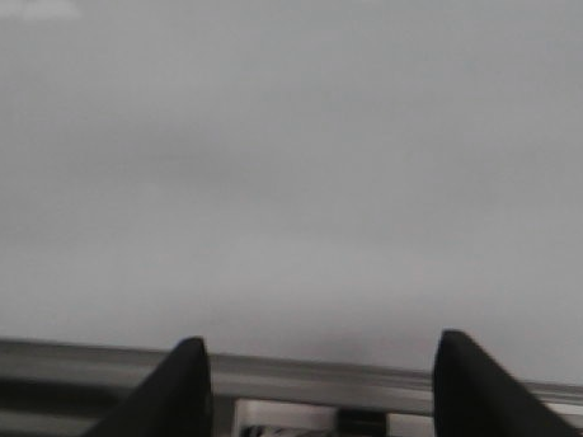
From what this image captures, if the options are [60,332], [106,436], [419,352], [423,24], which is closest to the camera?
[106,436]

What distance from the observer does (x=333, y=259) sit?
23.3cm

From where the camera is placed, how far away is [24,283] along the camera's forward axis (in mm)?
268

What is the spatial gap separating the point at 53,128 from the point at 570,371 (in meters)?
0.214

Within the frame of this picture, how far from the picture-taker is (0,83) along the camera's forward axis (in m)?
0.229

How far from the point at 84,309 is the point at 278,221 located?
97 mm

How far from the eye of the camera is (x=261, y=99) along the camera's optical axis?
212 mm

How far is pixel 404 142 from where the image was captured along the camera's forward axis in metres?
0.208

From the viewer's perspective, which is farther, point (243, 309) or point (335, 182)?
point (243, 309)

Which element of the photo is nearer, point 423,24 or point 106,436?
point 106,436

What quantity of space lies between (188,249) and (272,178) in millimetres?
47

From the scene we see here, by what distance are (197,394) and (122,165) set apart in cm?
14.8

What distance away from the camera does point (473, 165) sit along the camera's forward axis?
0.681 ft

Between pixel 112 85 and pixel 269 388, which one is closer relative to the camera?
pixel 112 85

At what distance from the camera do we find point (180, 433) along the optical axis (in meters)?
0.094

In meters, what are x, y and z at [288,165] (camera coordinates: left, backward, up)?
(0.001, -0.221, 0.019)

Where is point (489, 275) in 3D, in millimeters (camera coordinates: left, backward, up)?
(-72, -224, -21)

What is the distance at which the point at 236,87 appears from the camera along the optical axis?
212 mm

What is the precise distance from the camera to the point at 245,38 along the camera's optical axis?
0.669ft

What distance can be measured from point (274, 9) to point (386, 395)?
152 millimetres

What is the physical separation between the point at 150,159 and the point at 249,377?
3.88 inches

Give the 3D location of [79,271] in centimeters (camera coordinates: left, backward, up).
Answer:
(8.6, -26.0, -2.1)

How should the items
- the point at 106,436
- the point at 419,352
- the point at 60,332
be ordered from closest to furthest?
the point at 106,436
the point at 419,352
the point at 60,332
